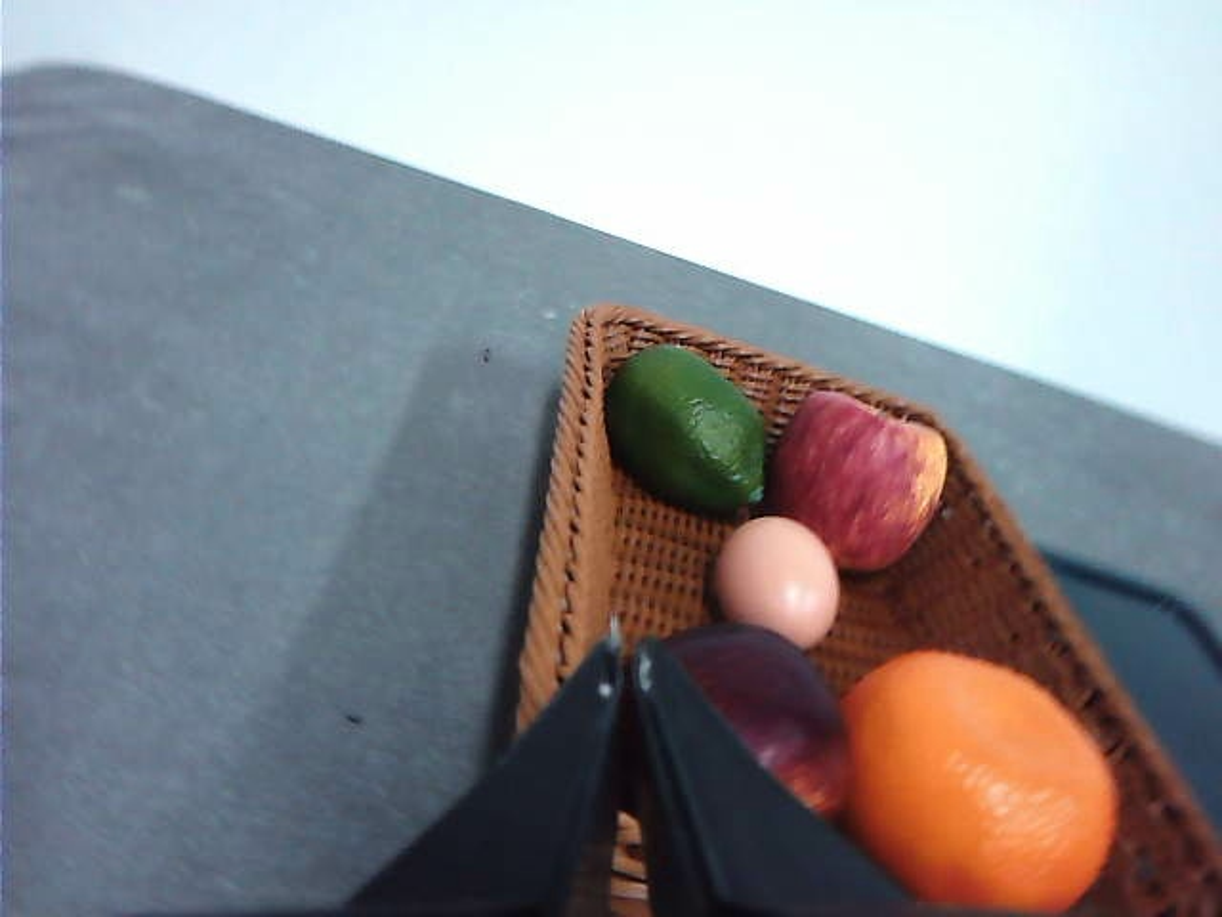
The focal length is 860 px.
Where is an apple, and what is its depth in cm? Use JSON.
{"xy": [856, 478], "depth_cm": 34.8}
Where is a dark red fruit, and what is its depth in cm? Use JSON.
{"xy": [772, 719], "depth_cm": 21.1}
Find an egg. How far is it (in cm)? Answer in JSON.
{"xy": [776, 579], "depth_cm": 30.0}
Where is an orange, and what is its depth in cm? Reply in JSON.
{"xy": [980, 776], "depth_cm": 22.2}
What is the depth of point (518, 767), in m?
0.09
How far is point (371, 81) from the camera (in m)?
0.65
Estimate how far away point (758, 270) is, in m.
0.73
